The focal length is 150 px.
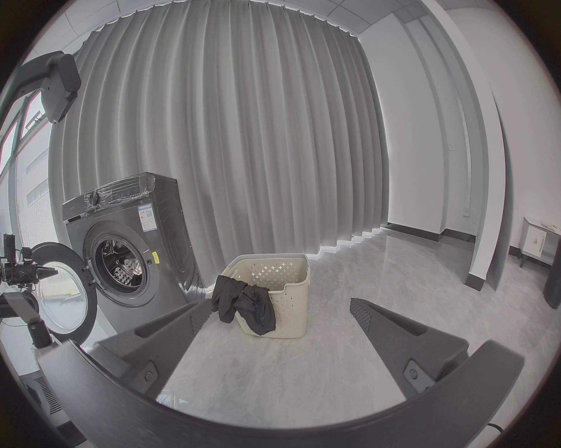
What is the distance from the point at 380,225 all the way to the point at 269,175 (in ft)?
5.481

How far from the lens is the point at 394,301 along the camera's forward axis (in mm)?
701

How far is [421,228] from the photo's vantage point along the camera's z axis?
1.402m

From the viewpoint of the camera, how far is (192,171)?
3.020 ft

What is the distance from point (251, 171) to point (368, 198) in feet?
4.319

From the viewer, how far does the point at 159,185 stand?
563 mm

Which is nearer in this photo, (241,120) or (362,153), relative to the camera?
(241,120)

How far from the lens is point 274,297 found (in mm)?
542

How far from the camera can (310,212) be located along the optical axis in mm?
1300

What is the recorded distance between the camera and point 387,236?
1620mm

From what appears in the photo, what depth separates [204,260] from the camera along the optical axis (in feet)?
3.349

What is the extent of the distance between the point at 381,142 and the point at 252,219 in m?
1.789

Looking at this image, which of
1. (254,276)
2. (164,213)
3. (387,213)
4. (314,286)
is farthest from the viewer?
(387,213)

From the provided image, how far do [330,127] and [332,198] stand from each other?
0.656 meters

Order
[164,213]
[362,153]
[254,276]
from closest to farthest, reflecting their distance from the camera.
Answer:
[164,213]
[254,276]
[362,153]

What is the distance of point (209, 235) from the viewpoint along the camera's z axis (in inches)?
41.40

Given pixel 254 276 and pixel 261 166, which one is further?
pixel 261 166

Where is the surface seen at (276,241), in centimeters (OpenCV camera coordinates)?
(-3.7, 14.4, 119.9)

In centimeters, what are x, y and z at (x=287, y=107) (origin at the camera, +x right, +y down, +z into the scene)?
(5.0, -91.2, 100.4)

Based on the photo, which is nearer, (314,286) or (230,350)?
(230,350)

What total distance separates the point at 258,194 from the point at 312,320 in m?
0.899

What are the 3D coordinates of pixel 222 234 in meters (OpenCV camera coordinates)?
(-0.420, 0.077, 1.038)

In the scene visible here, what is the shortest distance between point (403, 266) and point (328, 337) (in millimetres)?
885
